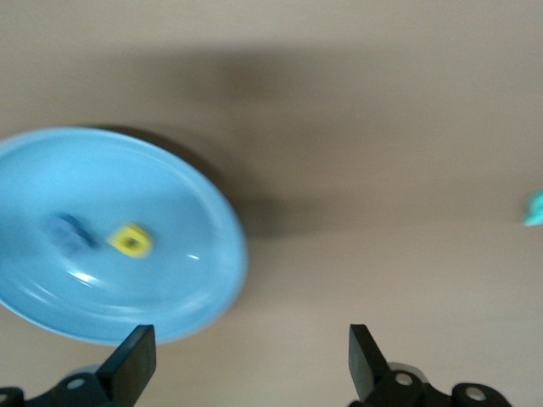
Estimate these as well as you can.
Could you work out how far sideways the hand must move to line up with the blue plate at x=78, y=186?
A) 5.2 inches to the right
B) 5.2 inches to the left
B)
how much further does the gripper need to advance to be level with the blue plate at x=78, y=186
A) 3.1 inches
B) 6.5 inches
A)
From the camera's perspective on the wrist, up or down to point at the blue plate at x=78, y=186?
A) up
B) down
A)
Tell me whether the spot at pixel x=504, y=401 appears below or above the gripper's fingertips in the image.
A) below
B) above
A)
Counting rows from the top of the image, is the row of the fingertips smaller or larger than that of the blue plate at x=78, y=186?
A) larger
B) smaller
A)
